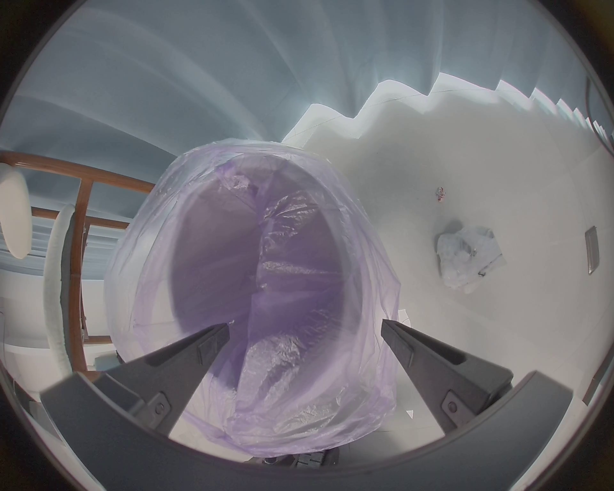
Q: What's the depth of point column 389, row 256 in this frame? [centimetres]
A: 30.0 cm
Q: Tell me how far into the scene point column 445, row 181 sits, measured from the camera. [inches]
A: 10.4 in
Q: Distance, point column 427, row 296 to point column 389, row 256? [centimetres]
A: 10.7 cm
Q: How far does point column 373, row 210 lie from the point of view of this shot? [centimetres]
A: 32.1 cm
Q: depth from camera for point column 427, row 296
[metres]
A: 0.261 m
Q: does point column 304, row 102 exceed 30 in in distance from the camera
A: no
